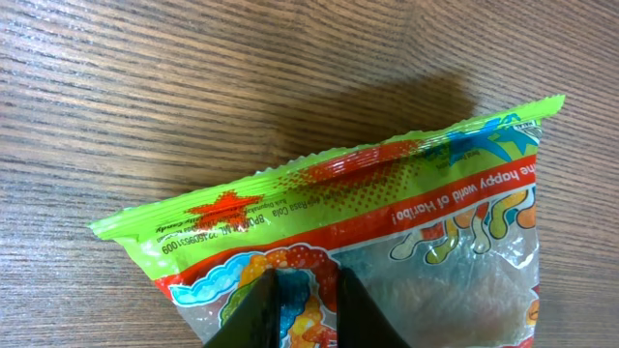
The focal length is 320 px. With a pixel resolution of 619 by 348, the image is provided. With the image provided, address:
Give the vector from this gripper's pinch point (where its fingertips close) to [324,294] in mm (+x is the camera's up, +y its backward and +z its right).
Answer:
(-4, -4, 5)

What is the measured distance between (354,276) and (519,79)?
0.350ft

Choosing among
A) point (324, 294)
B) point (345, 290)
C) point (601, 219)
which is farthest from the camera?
point (601, 219)

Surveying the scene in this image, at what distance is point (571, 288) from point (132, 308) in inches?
9.01

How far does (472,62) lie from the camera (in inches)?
4.61

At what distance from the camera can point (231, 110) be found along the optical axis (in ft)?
0.32

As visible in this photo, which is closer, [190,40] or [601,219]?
[190,40]

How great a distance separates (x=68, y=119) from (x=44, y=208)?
2.8 cm

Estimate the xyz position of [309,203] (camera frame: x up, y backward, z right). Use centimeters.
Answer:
(-0.9, -9.6, 0.0)

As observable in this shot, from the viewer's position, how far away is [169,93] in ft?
0.30

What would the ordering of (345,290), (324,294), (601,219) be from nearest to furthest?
(345,290) → (324,294) → (601,219)

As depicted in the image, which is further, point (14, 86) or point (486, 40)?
point (486, 40)

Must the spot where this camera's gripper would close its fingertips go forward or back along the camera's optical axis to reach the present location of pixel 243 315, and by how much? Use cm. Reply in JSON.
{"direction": "back", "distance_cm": 2.9}

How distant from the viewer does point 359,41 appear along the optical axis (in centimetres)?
10.3

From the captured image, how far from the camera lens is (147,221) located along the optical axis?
0.09 meters

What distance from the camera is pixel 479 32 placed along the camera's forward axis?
114mm

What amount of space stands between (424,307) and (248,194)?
0.07 meters

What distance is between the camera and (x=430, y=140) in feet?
0.33

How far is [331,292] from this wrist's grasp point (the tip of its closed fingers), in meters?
0.009

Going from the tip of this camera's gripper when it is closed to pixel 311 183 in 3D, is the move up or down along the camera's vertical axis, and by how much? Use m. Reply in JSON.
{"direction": "up", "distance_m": 0.031}

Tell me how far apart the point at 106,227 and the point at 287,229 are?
52mm

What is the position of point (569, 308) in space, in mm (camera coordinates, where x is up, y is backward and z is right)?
(-82, -189, 158)

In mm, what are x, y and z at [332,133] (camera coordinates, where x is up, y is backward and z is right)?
(14, -110, 8)

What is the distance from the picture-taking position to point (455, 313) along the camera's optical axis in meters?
0.11

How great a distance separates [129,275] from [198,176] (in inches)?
1.67

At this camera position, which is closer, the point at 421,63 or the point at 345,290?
the point at 345,290

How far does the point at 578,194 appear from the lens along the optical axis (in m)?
0.16
